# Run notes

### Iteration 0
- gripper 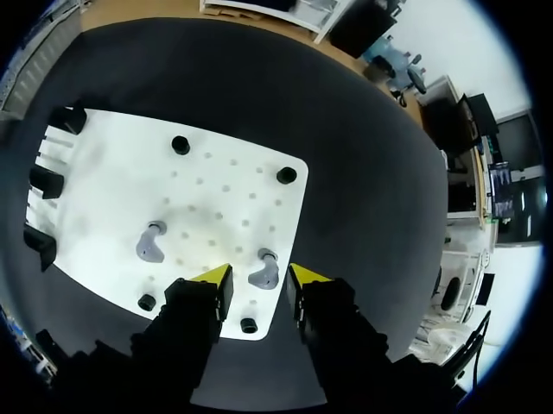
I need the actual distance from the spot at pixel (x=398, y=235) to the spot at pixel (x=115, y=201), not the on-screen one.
About 29.7 centimetres

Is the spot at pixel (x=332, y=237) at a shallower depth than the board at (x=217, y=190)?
No

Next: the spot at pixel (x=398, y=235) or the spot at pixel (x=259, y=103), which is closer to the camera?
The spot at pixel (x=259, y=103)


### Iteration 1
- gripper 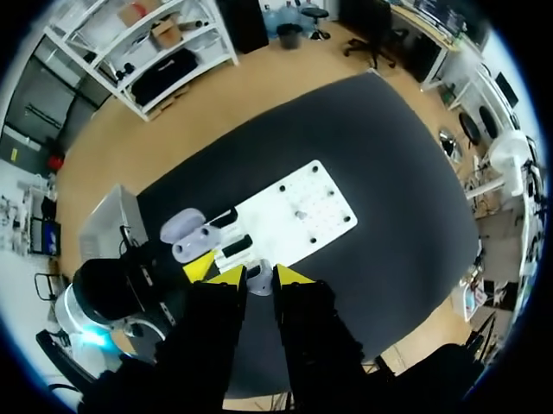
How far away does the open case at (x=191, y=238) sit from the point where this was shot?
About 15.8 centimetres

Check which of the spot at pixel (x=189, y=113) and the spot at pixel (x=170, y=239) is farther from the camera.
The spot at pixel (x=189, y=113)

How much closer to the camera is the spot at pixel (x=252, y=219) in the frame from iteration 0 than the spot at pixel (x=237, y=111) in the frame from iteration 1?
122.4 centimetres

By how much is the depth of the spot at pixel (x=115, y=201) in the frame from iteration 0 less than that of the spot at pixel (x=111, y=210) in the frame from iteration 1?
30.6 centimetres

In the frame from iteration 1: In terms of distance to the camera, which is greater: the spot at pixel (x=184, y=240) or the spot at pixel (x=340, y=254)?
The spot at pixel (x=340, y=254)

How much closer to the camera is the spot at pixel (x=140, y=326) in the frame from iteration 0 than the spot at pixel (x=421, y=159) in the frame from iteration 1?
23.3 centimetres

